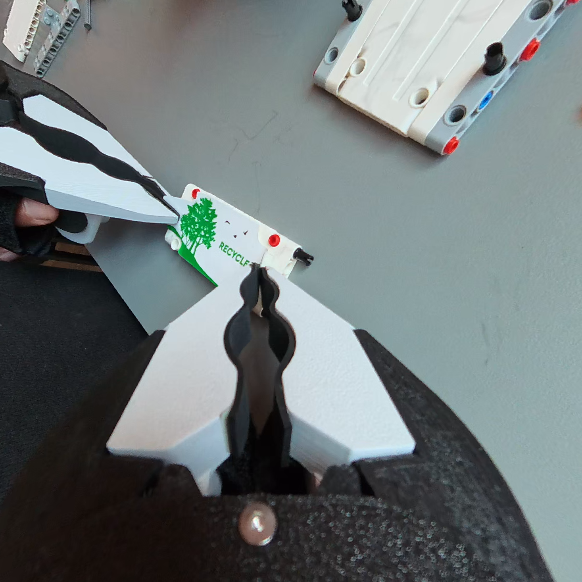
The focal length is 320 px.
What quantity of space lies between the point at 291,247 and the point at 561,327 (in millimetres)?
100

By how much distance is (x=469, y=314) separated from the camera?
0.394 ft

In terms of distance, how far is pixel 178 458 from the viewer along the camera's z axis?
0.06 meters

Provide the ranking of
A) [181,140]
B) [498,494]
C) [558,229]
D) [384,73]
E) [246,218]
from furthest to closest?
[181,140] → [246,218] → [384,73] → [558,229] → [498,494]

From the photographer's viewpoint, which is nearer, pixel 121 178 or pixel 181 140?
pixel 121 178

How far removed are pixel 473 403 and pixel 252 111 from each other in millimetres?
174

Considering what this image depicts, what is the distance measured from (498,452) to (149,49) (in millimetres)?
314

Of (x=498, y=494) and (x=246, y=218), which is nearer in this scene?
(x=498, y=494)

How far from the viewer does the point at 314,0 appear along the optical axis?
166 millimetres

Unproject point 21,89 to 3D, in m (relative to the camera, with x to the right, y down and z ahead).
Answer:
(-0.151, -0.112, 0.170)

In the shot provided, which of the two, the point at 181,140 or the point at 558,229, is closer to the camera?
the point at 558,229

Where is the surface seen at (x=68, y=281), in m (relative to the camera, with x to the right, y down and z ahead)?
(-0.165, -0.007, 0.221)

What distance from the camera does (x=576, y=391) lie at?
104 millimetres

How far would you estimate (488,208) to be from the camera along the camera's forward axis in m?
0.12

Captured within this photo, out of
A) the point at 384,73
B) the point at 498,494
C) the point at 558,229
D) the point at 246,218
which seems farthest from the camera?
the point at 246,218

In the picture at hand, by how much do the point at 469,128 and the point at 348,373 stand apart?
0.10 meters

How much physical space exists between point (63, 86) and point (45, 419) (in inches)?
12.70

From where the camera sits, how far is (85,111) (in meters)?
0.18

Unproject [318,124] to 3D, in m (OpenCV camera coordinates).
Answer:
(0.012, -0.079, 0.158)

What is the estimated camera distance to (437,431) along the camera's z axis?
6.9cm

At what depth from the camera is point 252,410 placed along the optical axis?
0.16 meters

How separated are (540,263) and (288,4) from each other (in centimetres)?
17.4

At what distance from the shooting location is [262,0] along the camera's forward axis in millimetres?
183
